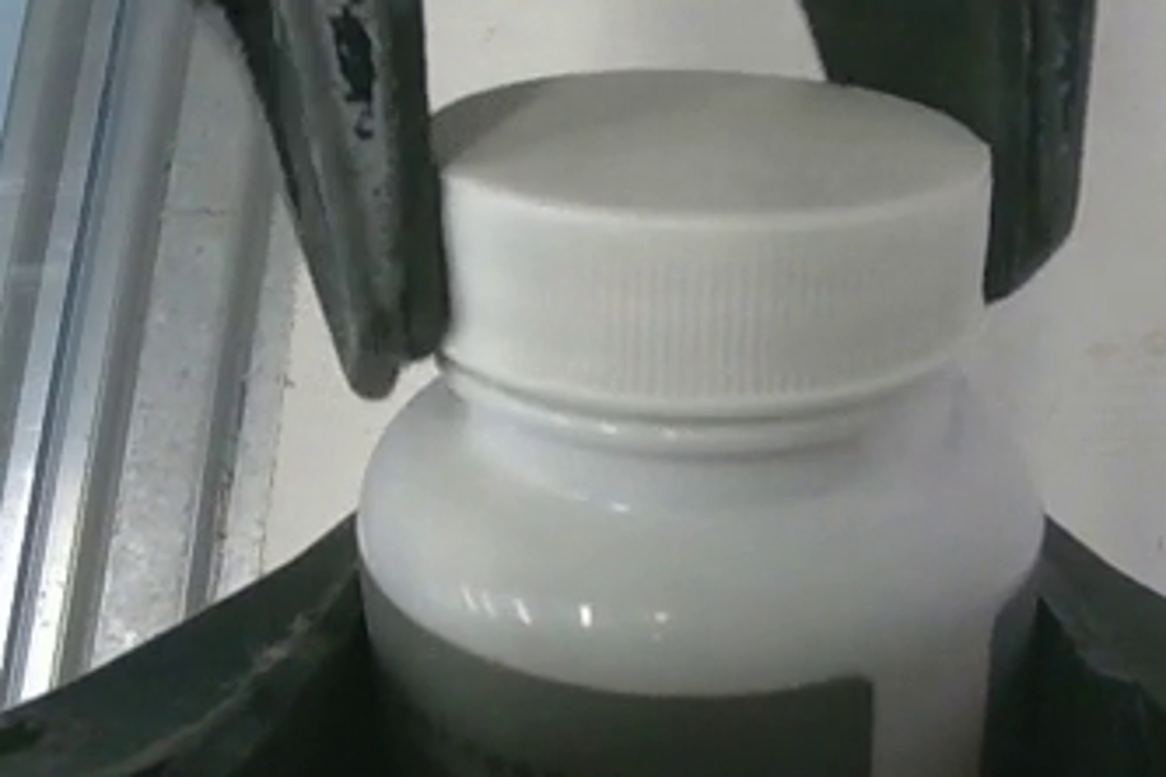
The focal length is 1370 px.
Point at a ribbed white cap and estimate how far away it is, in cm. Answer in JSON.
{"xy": [695, 246], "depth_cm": 7.7}
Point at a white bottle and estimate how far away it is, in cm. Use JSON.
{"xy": [702, 526], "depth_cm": 8.3}
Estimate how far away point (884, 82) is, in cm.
10.3
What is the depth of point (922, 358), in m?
0.08
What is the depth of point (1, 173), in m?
0.35
